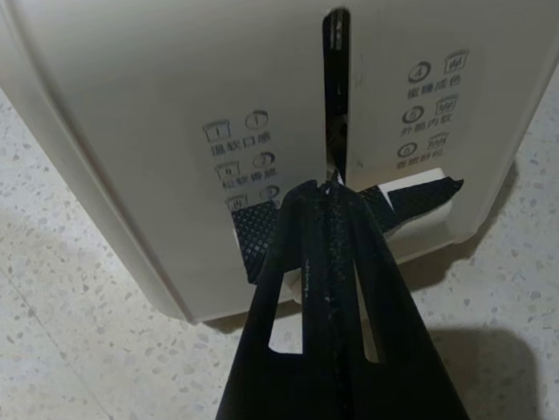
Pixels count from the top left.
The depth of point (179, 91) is 0.094 m.
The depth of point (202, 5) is 0.086 m.
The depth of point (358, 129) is 0.114 m.
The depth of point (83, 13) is 0.085 m.
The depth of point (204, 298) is 0.164 m.
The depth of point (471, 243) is 0.232 m.
